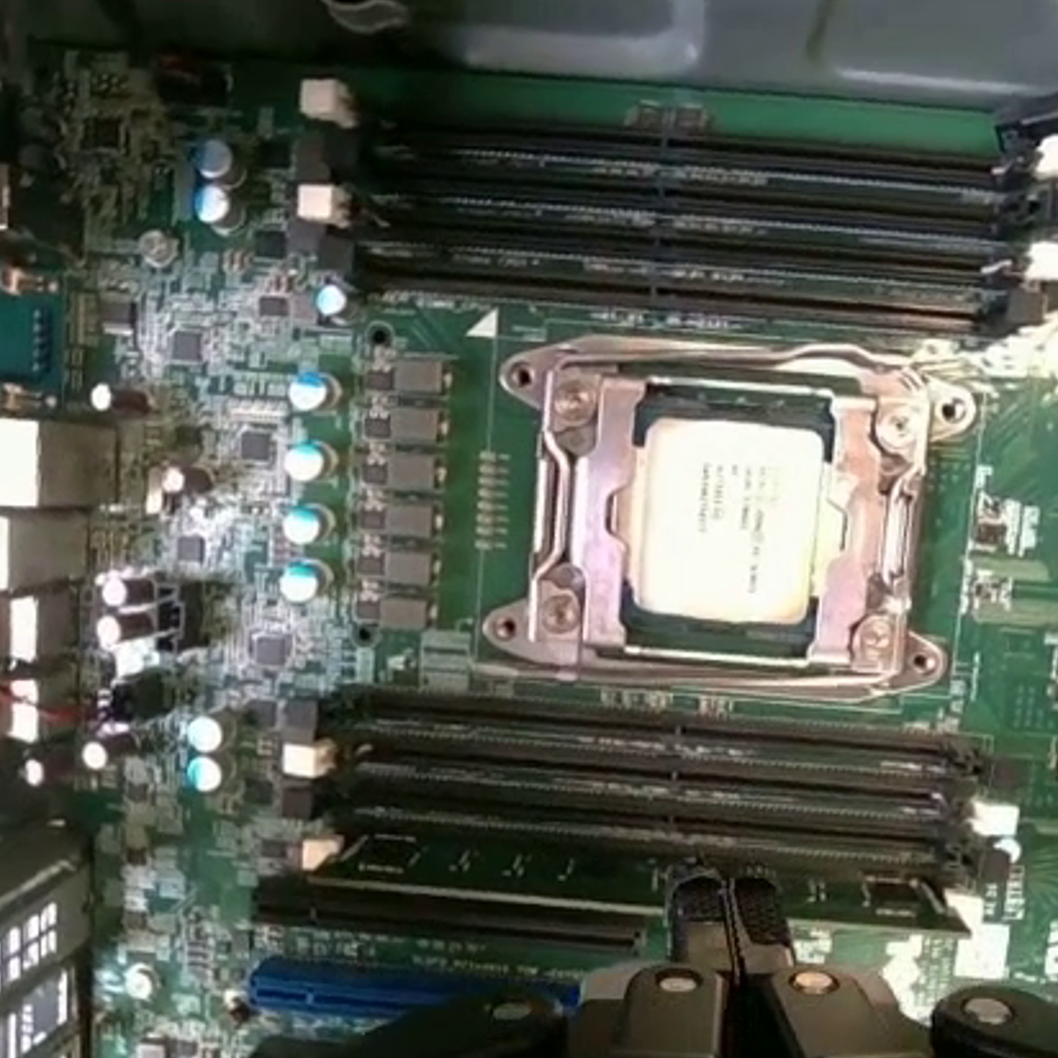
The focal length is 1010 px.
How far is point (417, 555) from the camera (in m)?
0.221
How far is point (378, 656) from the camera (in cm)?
23.1
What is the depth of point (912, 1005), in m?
0.236
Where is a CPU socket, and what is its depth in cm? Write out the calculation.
Location: (730, 489)
Endpoints: (539, 500), (920, 526)
Size in the image = √((920 - 539)² + (526 - 500)²) = 382 px
Physical size ≈ 8.3 cm
Depth = focal length × physical size / size in the image = 1010 × 8.3 / 382 = 21.9 cm
